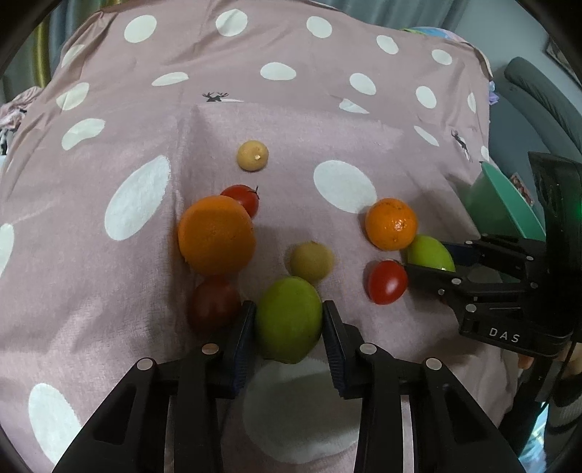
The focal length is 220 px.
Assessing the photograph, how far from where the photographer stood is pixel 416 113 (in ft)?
1.354

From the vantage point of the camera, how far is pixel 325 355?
123mm

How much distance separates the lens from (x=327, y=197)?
19.3cm

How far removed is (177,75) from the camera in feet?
0.926

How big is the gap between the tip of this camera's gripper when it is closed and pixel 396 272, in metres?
0.074

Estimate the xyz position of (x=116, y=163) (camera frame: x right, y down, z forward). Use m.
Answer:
(-0.157, -0.077, 0.149)

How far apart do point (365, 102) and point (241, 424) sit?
494mm

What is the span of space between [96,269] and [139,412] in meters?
0.111

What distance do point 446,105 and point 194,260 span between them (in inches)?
27.36

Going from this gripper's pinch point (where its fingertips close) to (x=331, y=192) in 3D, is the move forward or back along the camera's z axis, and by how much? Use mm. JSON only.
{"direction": "forward", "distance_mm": 67}

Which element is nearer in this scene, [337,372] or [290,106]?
[337,372]

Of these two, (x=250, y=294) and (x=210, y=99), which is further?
(x=210, y=99)

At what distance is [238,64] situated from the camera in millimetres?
319

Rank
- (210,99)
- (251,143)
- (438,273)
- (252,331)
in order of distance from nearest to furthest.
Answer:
1. (252,331)
2. (438,273)
3. (251,143)
4. (210,99)

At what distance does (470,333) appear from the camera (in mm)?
85

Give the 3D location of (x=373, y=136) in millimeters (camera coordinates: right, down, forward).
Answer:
(108, -142, 244)

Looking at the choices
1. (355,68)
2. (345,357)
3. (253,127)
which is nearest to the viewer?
(345,357)

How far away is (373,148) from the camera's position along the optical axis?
0.243m

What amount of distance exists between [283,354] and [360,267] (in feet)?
0.306

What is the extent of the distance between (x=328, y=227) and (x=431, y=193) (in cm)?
14.0

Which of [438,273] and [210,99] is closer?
[438,273]

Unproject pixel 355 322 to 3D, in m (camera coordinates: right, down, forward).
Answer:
(0.044, 0.049, 0.138)

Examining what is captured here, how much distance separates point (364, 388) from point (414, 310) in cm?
11.4

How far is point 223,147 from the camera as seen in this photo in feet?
0.604

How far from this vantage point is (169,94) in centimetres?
24.0

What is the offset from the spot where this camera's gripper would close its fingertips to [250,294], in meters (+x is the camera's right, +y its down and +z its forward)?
(-0.023, -0.007, 0.003)

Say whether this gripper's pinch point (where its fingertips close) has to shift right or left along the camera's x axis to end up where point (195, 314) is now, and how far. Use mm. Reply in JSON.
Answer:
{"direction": "left", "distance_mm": 46}
